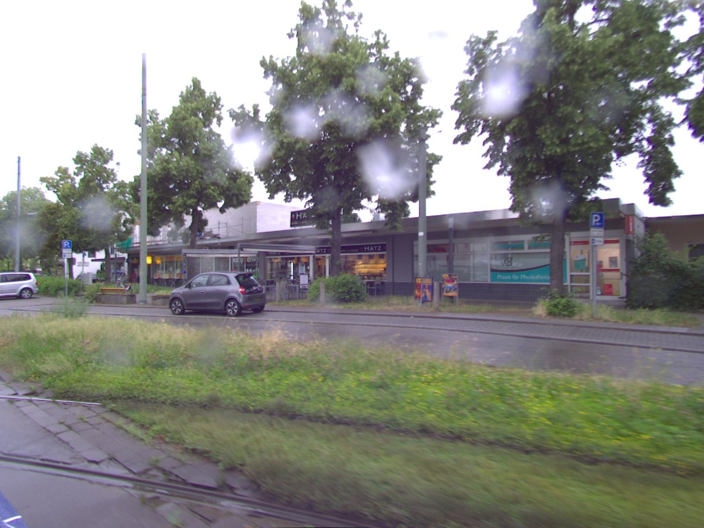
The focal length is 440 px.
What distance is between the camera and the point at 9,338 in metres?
7.59

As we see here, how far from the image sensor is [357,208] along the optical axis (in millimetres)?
17338

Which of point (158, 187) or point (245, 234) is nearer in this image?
point (158, 187)

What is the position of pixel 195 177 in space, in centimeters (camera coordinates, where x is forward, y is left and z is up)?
(2421, 883, 473)

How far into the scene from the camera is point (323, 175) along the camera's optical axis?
17.8 meters

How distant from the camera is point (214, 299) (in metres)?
14.9

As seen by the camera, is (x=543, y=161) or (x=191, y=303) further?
(x=191, y=303)

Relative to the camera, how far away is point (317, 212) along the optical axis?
1906 cm

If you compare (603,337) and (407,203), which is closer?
(603,337)

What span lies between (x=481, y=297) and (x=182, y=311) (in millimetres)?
13258

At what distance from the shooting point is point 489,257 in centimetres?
2078

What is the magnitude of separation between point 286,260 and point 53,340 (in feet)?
81.3

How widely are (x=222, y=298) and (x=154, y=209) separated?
1172 centimetres

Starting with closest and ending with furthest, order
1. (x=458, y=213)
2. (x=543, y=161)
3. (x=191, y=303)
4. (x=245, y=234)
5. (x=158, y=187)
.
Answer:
1. (x=543, y=161)
2. (x=191, y=303)
3. (x=458, y=213)
4. (x=158, y=187)
5. (x=245, y=234)

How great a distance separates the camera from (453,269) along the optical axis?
1828cm

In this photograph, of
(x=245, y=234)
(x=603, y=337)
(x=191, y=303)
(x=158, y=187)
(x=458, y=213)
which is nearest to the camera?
(x=603, y=337)

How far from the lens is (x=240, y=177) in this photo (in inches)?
1031

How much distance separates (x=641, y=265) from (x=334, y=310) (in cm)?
1095

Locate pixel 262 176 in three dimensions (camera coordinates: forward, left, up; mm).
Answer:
(22460, 4650, 4387)

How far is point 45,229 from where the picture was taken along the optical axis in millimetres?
37476

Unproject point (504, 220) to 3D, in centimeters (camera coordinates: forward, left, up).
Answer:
(1935, -650, 182)

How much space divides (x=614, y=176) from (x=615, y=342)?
666 cm

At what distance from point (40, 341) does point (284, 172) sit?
47.1 ft
